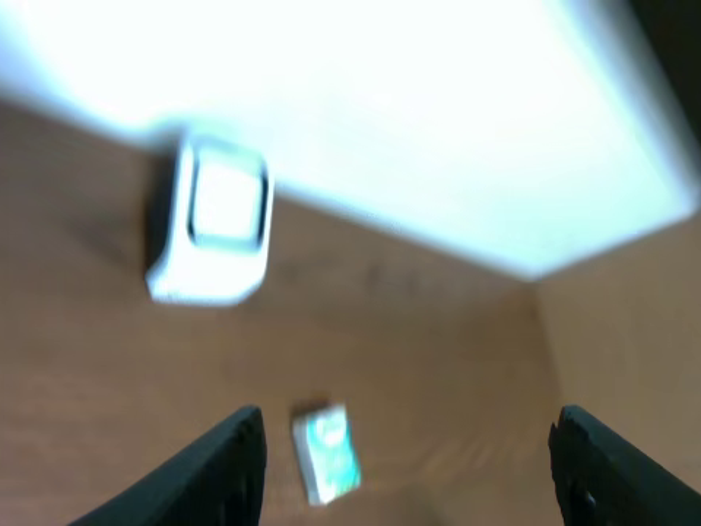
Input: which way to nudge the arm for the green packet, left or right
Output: Left.
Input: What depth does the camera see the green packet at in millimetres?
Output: 449mm.
